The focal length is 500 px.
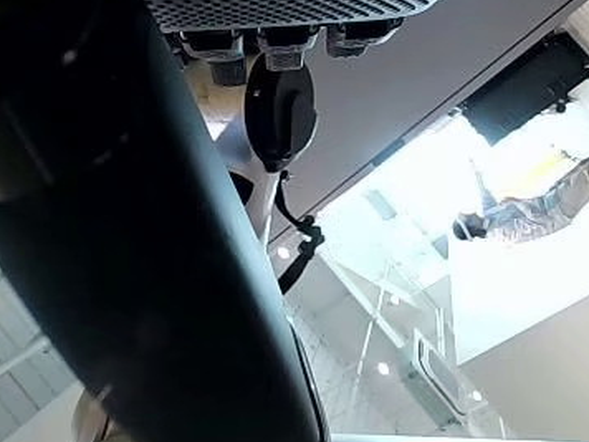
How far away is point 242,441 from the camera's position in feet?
0.238

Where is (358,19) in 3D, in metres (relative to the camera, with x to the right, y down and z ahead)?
(0.010, -0.033, 0.083)

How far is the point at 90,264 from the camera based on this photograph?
0.171ft

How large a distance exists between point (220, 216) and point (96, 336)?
0.80 inches

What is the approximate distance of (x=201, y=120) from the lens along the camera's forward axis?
2.34 inches

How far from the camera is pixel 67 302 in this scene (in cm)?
5.4

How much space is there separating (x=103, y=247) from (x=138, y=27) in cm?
2.3

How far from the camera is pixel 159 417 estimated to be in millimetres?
65

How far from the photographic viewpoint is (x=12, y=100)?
42 mm

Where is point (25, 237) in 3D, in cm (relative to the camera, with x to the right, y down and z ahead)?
(-2.8, 0.2, 5.0)

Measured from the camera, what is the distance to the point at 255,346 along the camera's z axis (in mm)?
65

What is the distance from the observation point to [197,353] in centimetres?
6.1

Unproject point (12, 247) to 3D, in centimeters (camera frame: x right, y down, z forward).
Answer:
(-3.0, 0.3, 5.1)

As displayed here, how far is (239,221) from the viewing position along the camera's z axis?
63mm
